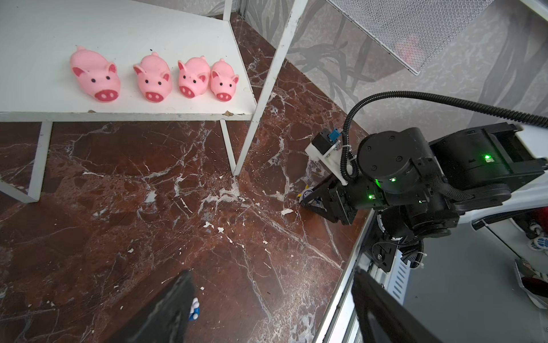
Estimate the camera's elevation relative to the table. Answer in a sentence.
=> The lens's height over the table is 34.5 centimeters.
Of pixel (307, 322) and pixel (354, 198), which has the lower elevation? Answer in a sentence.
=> The one that's lower is pixel (307, 322).
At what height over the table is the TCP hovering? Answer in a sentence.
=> To bring its tips level with the table, the hand must descend 24.4 centimeters.
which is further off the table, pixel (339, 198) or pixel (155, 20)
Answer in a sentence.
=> The one that's higher is pixel (155, 20).
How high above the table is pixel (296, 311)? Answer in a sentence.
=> Relative to the table, the height of pixel (296, 311) is 0.0 centimeters.
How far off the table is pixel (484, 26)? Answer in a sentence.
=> Measured up from the table, pixel (484, 26) is at 29.9 centimeters.
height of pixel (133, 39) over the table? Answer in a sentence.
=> Relative to the table, the height of pixel (133, 39) is 16.5 centimeters.
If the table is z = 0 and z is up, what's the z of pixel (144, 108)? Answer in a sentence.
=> Measured up from the table, pixel (144, 108) is at 16.5 centimeters.
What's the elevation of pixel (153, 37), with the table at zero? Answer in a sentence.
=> Measured up from the table, pixel (153, 37) is at 16.5 centimeters.
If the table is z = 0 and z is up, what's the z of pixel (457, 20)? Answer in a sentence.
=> Pixel (457, 20) is 28.6 centimeters above the table.
